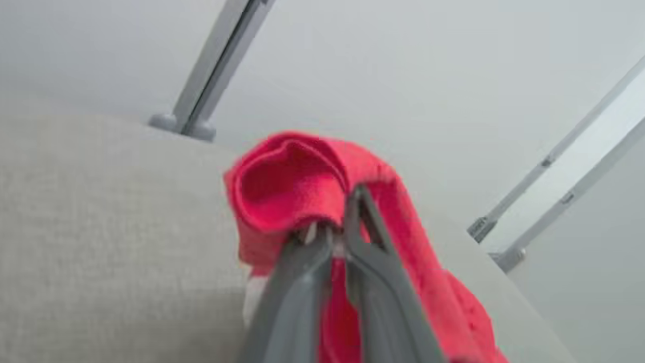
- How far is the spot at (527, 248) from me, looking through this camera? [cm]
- 98.3 centimeters, roughly.
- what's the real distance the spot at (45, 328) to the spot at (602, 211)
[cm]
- I get 101.0 centimeters.
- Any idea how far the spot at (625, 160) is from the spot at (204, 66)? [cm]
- Looks like 90.8 centimeters.
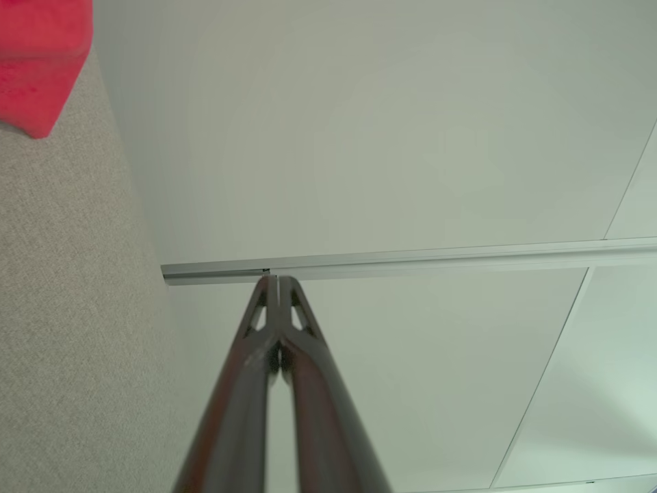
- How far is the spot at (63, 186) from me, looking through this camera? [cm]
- 20.7 centimeters, roughly.
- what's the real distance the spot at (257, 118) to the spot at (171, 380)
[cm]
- I get 37.3 centimeters.
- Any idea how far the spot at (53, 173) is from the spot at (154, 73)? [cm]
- Looks like 29.1 centimeters.
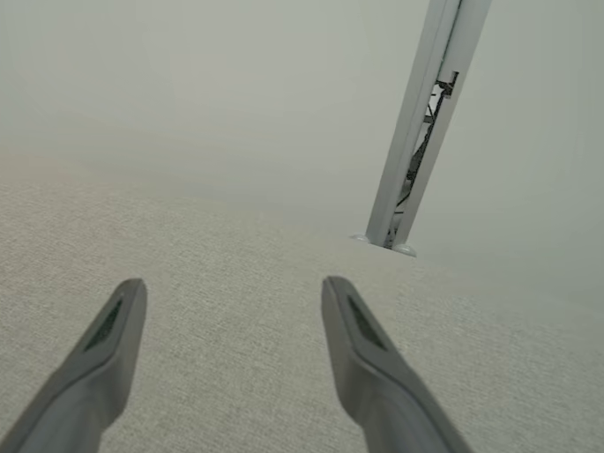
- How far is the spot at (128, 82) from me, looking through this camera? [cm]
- 58.2 centimeters, roughly.
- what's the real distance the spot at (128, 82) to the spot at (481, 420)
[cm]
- I get 56.9 centimeters.
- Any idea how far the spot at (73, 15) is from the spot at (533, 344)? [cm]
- Looks like 65.5 centimeters.
